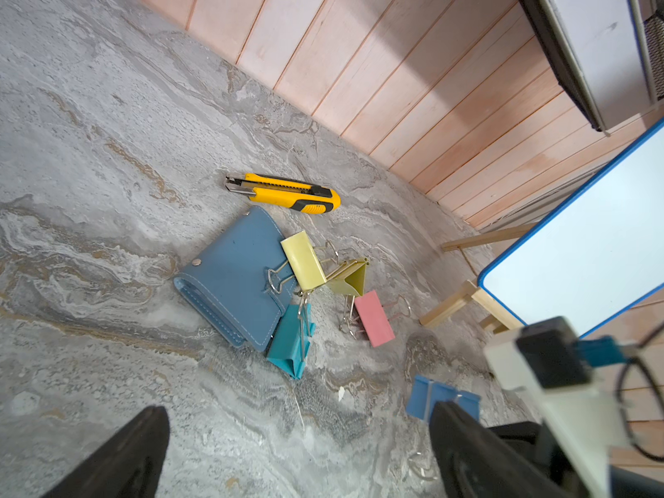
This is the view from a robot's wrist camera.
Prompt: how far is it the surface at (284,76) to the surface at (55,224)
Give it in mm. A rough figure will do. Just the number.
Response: 368

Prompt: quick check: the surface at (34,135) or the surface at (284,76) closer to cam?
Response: surface at (34,135)

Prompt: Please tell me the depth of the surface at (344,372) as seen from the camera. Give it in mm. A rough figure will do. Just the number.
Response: 264

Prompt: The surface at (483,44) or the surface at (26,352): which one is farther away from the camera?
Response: surface at (483,44)

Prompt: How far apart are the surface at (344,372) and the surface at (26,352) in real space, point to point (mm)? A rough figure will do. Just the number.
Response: 226

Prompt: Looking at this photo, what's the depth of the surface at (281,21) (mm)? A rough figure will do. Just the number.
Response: 372

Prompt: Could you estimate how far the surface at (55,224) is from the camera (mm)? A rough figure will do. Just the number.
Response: 155

